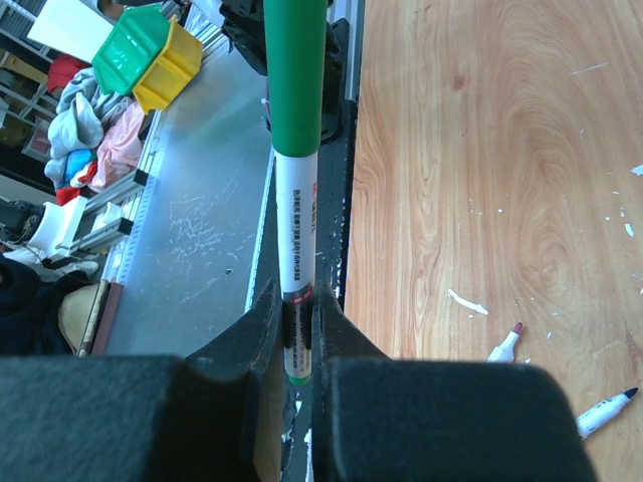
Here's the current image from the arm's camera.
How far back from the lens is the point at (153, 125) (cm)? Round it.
90 cm

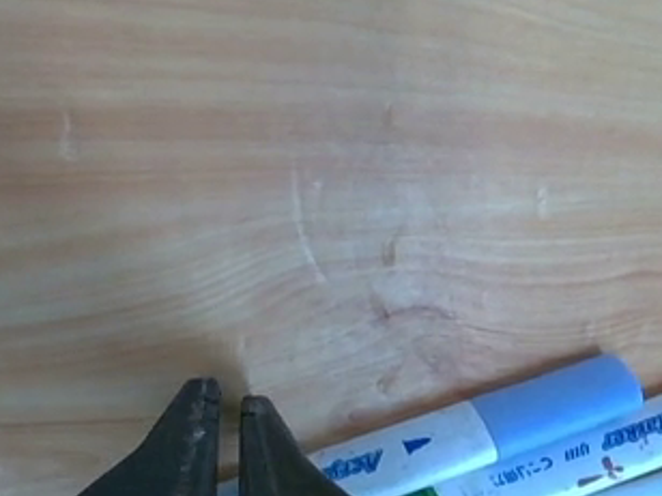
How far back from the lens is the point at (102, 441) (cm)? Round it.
15 cm

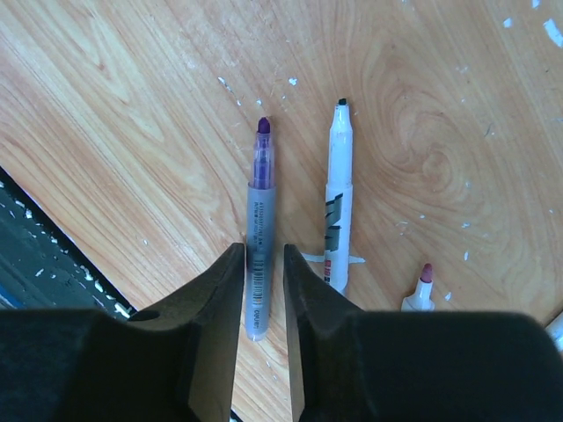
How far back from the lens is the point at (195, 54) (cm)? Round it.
12 cm

